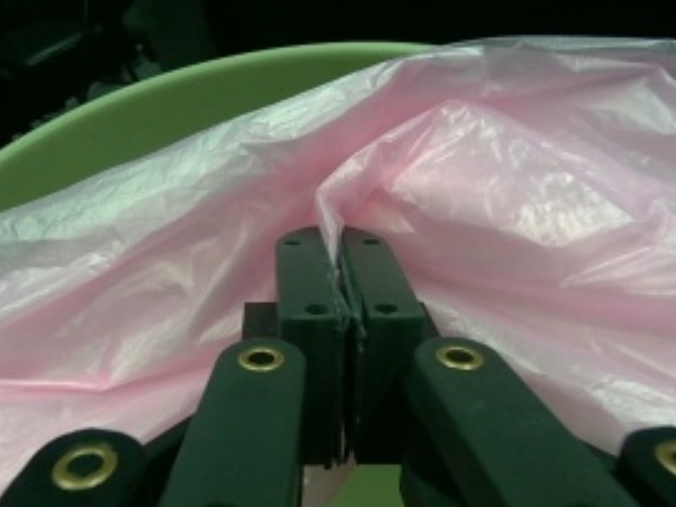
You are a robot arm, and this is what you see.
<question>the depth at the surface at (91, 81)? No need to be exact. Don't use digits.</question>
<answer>one thousand seven hundred ninety millimetres</answer>
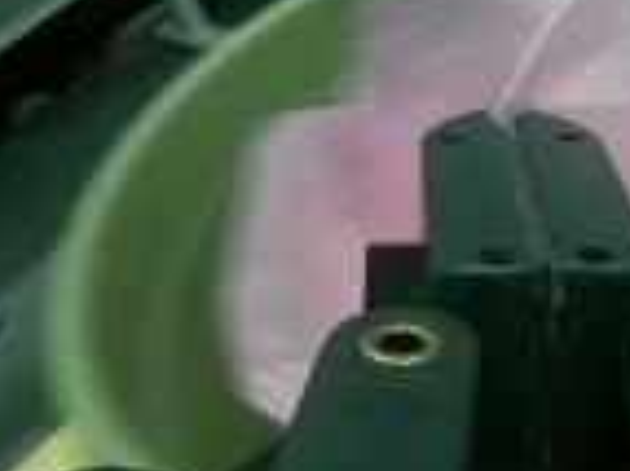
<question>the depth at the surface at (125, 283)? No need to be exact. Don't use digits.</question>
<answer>two hundred thirty-nine millimetres</answer>
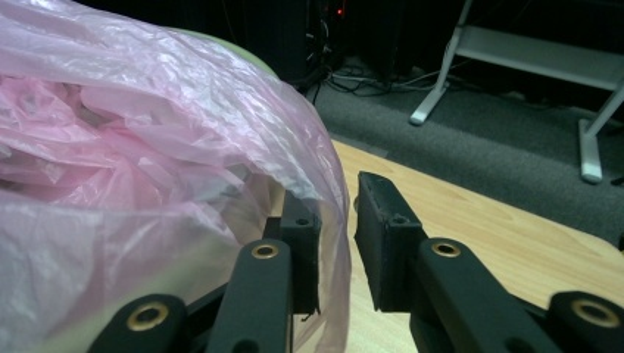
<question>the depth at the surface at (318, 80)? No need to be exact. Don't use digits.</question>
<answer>one thousand eight hundred thirty-one millimetres</answer>
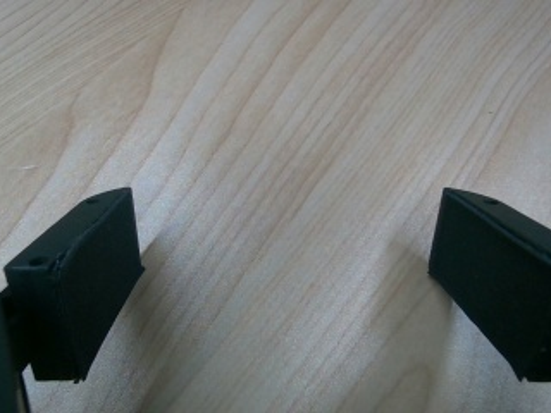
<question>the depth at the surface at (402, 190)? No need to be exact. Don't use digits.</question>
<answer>one hundred sixteen millimetres</answer>
